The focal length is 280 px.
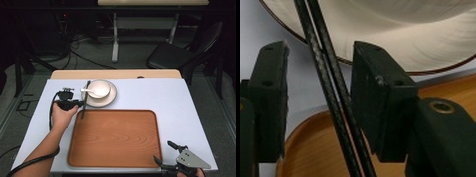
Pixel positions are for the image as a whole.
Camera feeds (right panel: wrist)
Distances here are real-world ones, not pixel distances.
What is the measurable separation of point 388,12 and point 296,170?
9.3 centimetres

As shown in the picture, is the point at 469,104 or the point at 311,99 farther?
the point at 469,104

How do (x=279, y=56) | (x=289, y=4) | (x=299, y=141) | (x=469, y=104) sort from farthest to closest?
(x=469, y=104), (x=289, y=4), (x=299, y=141), (x=279, y=56)

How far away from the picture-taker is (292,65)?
6.48 inches

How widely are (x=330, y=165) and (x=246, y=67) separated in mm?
73

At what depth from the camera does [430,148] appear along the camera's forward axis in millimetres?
72

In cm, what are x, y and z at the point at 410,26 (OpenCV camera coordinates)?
(3.4, -4.2, 19.5)

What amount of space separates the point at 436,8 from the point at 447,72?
0.075 metres

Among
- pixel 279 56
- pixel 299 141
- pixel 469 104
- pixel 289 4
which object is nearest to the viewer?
pixel 279 56

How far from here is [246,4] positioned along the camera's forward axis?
166 mm

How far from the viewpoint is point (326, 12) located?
17.7cm

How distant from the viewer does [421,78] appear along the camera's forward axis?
19.0 cm

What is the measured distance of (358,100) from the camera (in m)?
0.098

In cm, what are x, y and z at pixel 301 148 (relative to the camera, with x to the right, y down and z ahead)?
(-3.0, 3.1, 14.6)

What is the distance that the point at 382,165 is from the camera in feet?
0.521

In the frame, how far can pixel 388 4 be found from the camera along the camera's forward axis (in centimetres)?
13.6

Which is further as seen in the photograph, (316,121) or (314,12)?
(316,121)

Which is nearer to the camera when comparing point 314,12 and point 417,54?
point 314,12

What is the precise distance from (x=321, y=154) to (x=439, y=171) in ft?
0.302

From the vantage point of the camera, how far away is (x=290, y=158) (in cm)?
14.1

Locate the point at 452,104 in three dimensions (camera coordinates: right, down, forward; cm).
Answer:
(2.5, 0.4, 8.2)

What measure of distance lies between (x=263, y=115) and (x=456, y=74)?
15.9 cm
